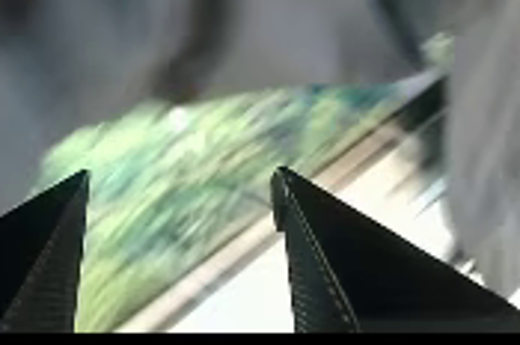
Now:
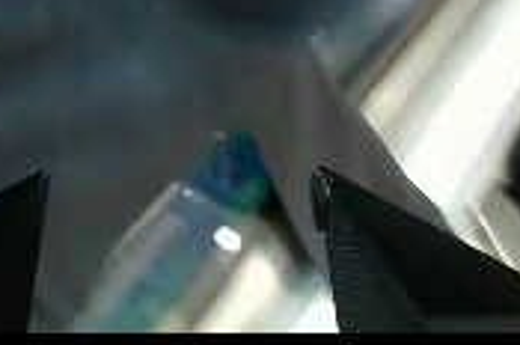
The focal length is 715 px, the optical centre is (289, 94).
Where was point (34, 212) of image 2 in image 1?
on the gripper
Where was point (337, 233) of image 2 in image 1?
on the gripper
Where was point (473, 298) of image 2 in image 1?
on the gripper
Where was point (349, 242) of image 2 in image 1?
on the gripper
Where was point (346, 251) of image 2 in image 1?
on the gripper
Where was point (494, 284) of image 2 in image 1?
on the gripper
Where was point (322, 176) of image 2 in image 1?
on the gripper
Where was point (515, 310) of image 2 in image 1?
on the gripper
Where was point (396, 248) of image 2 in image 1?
on the gripper
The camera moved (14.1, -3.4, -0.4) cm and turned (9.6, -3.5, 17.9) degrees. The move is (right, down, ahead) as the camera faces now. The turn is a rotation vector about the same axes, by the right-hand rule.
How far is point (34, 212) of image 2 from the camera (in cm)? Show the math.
Same point in image 1: it moves with the camera, so can't triangulate
Estimated depth ≈ 14.6 cm
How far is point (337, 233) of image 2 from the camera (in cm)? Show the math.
Same point in image 1: it moves with the camera, so can't triangulate
Estimated depth ≈ 14.6 cm
